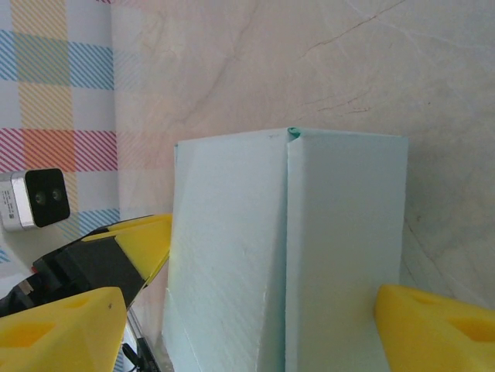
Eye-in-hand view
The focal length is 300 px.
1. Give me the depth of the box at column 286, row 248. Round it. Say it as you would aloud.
Three inches.
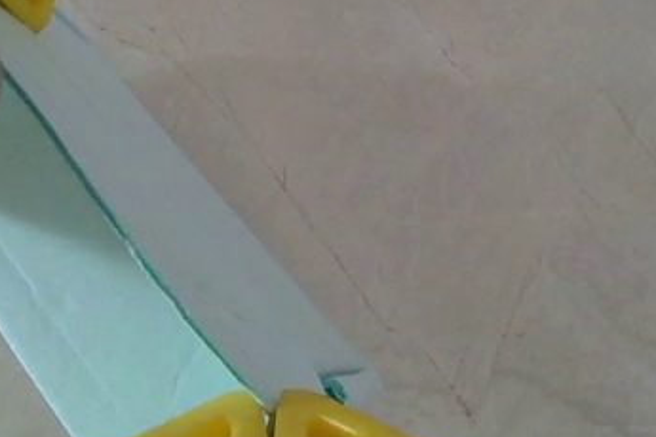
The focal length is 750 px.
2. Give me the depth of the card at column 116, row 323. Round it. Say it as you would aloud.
Five inches.
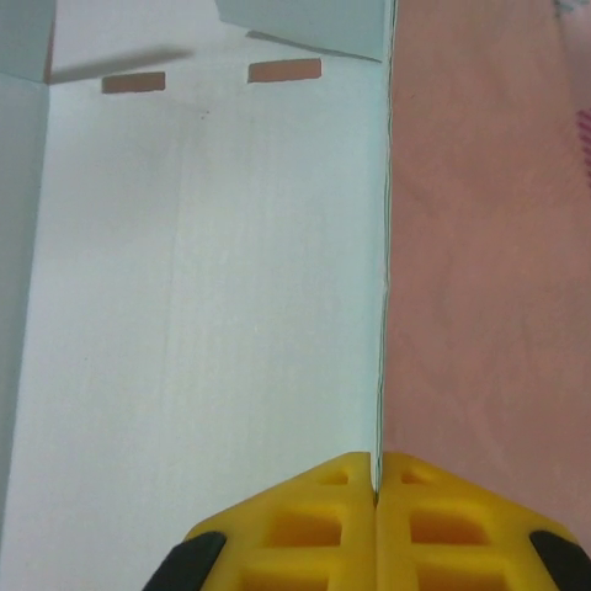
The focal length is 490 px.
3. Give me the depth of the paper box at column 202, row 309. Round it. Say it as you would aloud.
Seven inches.
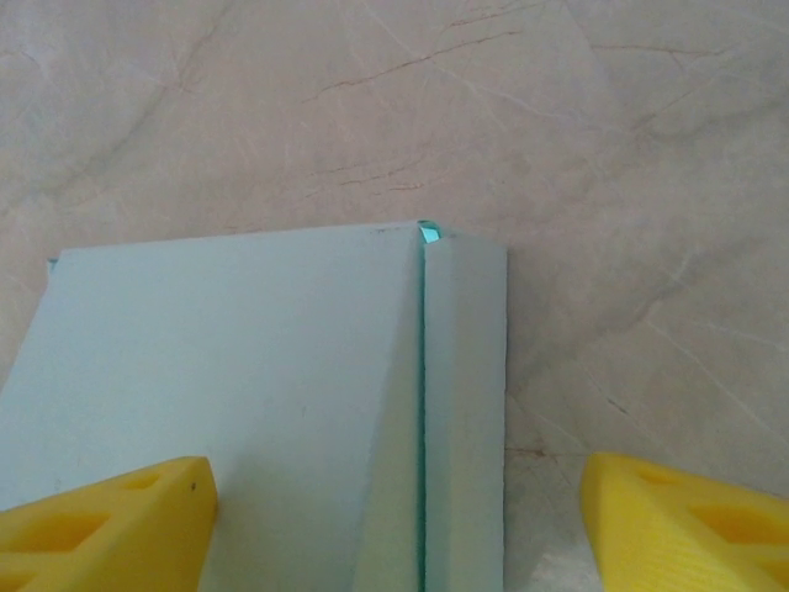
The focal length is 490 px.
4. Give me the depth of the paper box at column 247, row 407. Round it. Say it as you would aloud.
Four inches.
